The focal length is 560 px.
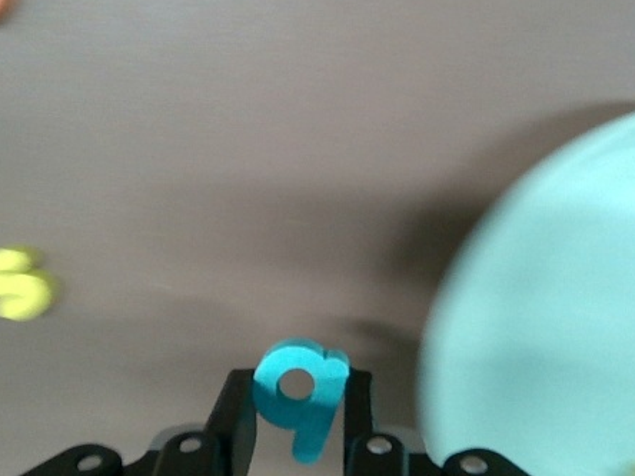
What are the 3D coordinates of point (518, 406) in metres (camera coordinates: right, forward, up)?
(0.078, 0.216, -0.066)

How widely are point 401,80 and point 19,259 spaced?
147mm

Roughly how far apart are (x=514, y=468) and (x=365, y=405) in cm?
4.0

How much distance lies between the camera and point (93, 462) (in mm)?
114

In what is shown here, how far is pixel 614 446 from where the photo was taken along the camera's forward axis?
223 mm

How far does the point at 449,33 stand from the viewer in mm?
187

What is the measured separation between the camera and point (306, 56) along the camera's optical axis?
189 mm

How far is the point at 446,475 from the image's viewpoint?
110mm

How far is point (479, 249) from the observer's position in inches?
7.02

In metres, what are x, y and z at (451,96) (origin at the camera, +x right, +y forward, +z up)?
(0.048, 0.192, 0.050)

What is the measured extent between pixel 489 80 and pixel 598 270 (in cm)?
8.2

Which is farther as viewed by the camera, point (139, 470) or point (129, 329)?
point (129, 329)

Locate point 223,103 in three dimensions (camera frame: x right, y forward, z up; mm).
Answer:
(-33, 192, 47)

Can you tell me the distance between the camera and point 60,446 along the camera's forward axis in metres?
0.223

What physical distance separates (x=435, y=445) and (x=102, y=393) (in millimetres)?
126

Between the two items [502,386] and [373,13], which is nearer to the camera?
[373,13]

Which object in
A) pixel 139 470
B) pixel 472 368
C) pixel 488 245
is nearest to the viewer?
pixel 139 470

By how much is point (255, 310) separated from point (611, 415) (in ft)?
0.484

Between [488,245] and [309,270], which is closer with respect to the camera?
[488,245]

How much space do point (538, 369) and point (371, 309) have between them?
0.069 m

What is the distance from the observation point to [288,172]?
7.81 inches

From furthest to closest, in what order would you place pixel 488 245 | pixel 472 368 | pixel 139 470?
pixel 472 368, pixel 488 245, pixel 139 470

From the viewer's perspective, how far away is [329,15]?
7.30 inches
